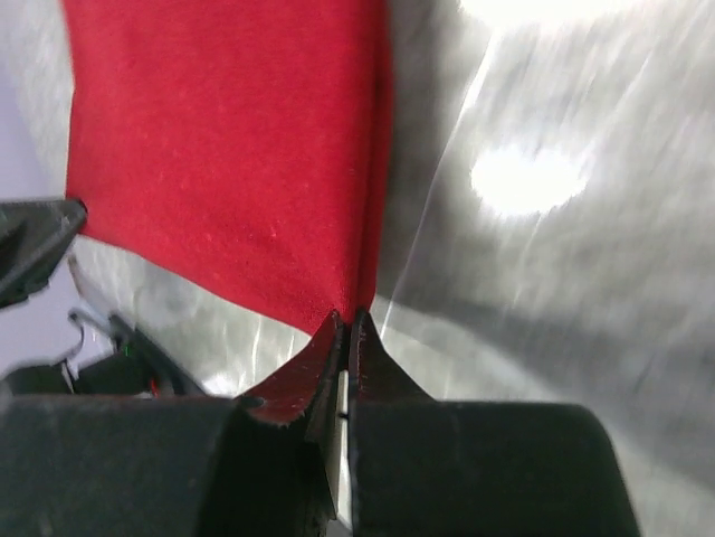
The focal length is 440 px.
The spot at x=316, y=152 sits 0.151 m from the camera.
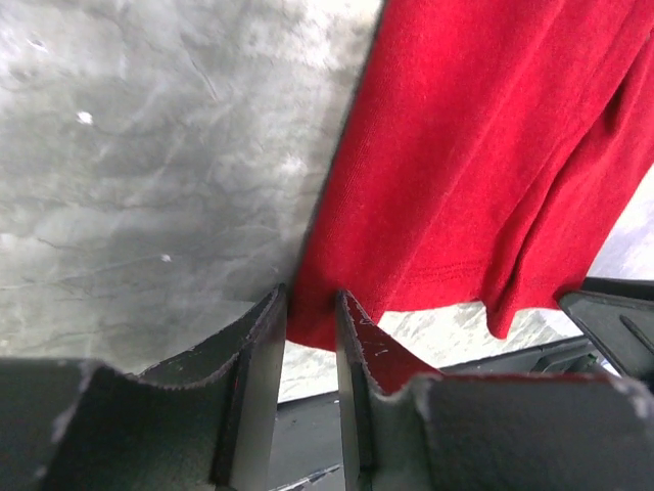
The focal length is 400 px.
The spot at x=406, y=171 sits 0.142 m from the camera.
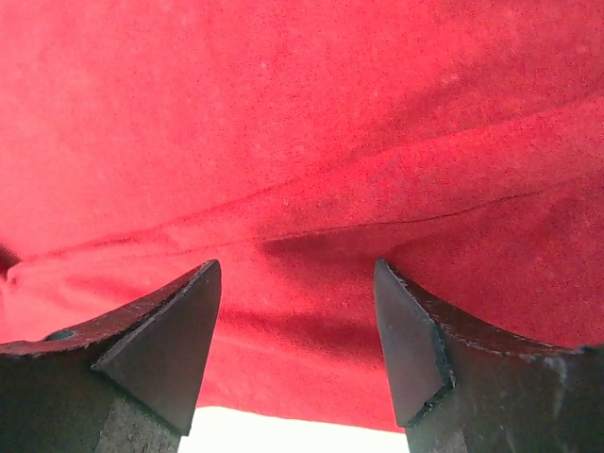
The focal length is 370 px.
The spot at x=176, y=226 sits 0.193 m from the camera.
